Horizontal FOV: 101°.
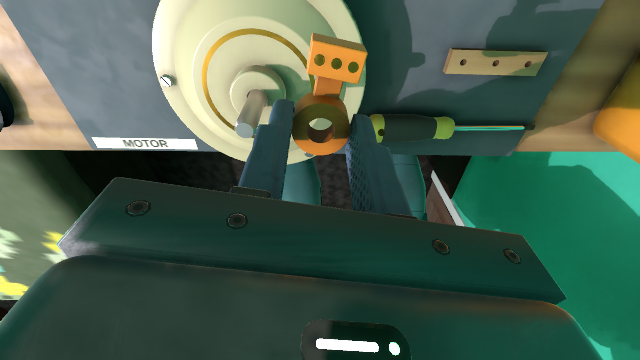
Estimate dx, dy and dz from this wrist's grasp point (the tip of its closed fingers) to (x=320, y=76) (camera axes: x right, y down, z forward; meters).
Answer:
(0.000, -0.020, -0.015)

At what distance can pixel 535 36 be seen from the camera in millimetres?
271

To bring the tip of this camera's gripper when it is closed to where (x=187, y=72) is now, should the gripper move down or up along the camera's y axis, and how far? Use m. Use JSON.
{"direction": "up", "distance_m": 0.061}

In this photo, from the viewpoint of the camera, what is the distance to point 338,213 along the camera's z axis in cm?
6.8

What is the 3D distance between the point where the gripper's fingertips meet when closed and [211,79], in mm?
135

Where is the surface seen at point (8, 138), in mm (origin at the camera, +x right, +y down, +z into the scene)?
(-411, -55, 349)

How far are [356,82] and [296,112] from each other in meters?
0.034

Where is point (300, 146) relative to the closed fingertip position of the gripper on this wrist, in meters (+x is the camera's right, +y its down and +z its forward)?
(-0.011, 0.013, 0.001)

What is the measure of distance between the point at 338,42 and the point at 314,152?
0.058m

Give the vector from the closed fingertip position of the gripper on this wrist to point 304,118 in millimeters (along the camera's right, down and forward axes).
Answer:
(-9, 0, -11)

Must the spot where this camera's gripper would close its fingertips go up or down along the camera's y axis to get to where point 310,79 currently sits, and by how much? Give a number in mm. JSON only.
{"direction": "up", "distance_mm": 55}

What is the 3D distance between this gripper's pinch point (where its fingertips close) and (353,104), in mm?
127

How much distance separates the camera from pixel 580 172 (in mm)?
628

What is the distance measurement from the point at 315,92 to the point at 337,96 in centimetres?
1.2

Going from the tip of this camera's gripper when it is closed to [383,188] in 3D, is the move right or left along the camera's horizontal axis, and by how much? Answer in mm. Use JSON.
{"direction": "right", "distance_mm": 23}

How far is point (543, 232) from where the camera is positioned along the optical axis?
729 millimetres

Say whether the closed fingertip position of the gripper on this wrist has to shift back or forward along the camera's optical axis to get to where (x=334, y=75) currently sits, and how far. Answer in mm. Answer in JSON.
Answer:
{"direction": "back", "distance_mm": 24}

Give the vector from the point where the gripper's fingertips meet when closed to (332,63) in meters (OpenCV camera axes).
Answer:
(0.005, -0.021, -0.028)

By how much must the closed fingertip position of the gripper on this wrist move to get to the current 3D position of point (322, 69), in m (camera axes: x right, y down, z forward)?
(0.001, -0.019, -0.026)

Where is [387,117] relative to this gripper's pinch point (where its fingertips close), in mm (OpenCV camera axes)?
(77, -40, 155)
